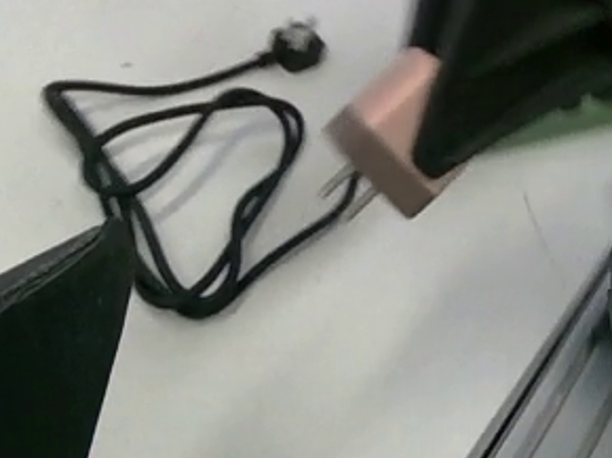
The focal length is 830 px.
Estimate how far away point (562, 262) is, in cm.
59.8
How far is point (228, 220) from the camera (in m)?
0.529
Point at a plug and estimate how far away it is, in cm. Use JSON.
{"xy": [294, 45], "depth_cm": 62.6}
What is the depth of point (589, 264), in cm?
60.5
